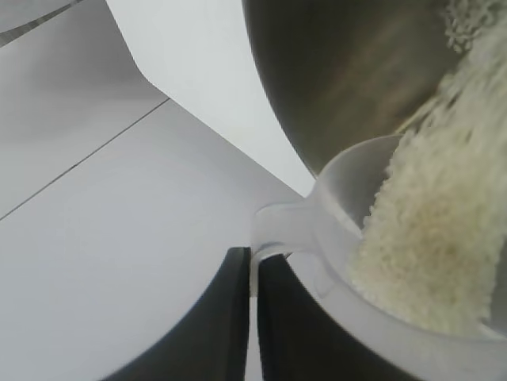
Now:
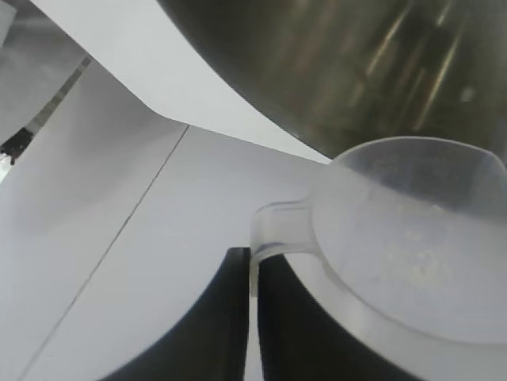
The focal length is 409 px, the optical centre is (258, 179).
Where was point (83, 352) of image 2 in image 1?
out of view
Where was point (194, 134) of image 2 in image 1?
[168, 111]
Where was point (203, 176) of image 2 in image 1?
[162, 157]
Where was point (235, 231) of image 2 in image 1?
[175, 221]
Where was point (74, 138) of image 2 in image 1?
[40, 67]
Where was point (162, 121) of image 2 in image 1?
[139, 87]
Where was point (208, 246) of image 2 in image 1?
[143, 227]
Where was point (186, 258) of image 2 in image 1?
[116, 230]
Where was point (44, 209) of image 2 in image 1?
out of view
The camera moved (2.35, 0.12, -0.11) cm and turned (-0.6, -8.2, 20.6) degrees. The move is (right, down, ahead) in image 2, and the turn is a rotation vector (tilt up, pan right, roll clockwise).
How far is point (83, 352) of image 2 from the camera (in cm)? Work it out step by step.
Match in image 1: out of view, so can't triangulate
Depth by eye ~ 59.2 cm
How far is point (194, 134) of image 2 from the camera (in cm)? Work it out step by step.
Match in image 1: (168, 111)
Lens distortion: small
Corrected for the turn = (168, 111) rotated by (0.6, 8.2, -20.6) degrees = (208, 133)
Disparity in x = 208 - 194 = 14 px
Pixels from centre = 208 - 258 = -50 px
Depth = (focal length * move right - pixels from centre * move ahead) / disparity = (409 * 2.35 - (-50) * (-0.11)) / 14 = (961.15 - 5.5) / 14 = 955.65 / 14 = 68.3 cm
